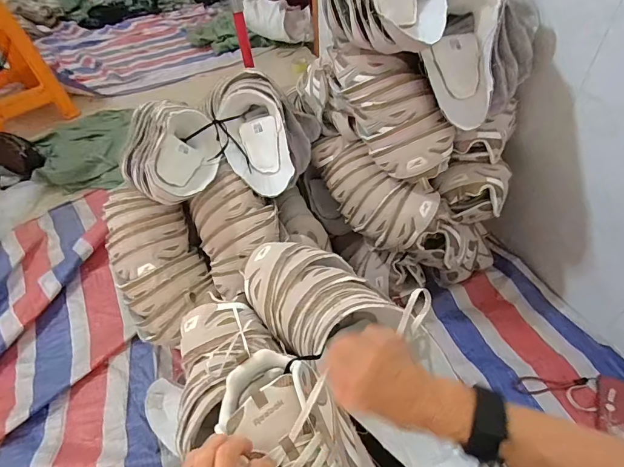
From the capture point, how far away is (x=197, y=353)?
536 millimetres

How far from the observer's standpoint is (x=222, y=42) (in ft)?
6.771

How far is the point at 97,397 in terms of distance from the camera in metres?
0.803

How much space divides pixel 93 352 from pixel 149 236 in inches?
13.83

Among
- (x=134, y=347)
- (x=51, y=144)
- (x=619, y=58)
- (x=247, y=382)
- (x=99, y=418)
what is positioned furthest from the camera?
(x=51, y=144)

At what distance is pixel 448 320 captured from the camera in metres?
0.868

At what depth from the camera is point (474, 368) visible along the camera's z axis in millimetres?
791

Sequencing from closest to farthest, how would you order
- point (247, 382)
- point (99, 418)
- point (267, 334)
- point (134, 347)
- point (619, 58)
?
1. point (247, 382)
2. point (267, 334)
3. point (619, 58)
4. point (99, 418)
5. point (134, 347)

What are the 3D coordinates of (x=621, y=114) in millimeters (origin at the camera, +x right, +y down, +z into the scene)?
(537, -206, 657)

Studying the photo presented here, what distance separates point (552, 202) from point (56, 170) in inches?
56.81

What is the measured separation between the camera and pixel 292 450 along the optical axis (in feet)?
1.194

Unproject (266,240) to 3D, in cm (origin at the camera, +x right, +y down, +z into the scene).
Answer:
(-8.5, 1.3, 71.5)

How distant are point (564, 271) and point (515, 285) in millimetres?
107

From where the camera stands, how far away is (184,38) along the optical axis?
2.132 metres

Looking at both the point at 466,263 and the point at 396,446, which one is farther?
the point at 466,263

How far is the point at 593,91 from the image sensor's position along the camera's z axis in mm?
689

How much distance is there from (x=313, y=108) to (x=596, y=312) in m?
0.791

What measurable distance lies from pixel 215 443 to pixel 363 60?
0.667 metres

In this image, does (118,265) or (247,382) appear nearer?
(247,382)

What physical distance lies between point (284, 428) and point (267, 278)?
234 mm

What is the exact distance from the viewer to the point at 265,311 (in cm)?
56.6

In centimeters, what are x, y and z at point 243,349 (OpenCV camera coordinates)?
(-9.6, 16.3, 53.0)

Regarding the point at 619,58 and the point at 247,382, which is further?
the point at 619,58
